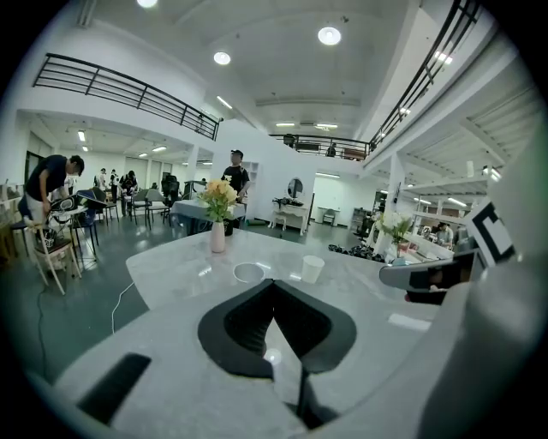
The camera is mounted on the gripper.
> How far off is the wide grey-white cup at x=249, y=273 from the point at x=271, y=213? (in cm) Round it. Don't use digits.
Three hundred seventy-two centimetres.
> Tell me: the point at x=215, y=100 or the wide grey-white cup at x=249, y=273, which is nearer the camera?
The wide grey-white cup at x=249, y=273.
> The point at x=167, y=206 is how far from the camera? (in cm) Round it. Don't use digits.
Two hundred seventy-one centimetres.
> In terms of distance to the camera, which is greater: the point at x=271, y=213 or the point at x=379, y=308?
The point at x=271, y=213.
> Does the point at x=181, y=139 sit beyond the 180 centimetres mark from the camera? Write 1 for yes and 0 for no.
1
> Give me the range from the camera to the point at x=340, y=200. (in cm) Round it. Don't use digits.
Five hundred forty centimetres.
